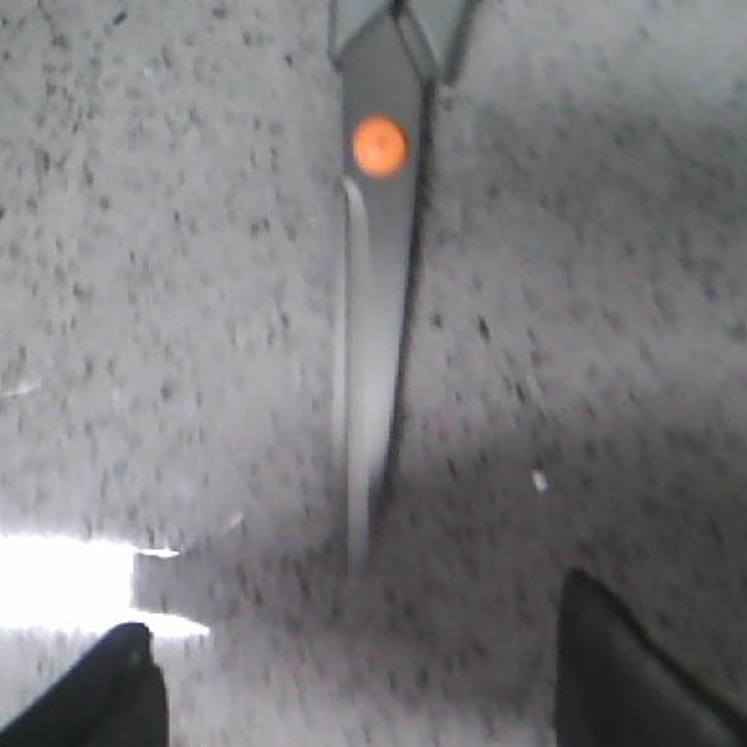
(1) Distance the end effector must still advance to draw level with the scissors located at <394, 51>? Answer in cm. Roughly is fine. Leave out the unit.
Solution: 9
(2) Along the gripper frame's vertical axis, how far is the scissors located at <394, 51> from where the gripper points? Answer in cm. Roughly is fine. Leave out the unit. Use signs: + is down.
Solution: -8
